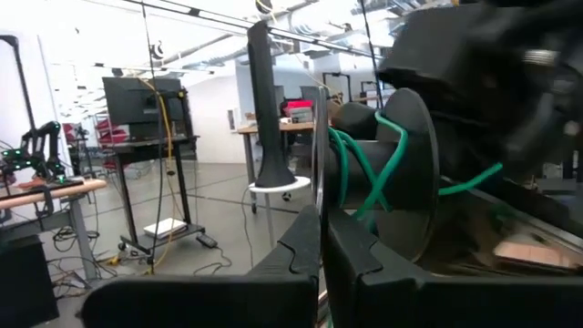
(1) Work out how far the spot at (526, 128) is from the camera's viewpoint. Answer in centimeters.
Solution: 13.5 centimeters
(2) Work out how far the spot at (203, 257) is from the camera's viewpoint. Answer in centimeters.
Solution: 239.5 centimeters
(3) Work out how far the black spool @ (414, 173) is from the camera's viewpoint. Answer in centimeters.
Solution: 12.5 centimeters
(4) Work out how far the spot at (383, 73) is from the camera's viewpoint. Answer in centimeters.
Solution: 14.3 centimeters
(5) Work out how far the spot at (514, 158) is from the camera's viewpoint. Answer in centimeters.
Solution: 13.7 centimeters
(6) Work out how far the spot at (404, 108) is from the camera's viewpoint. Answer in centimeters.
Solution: 13.4 centimeters
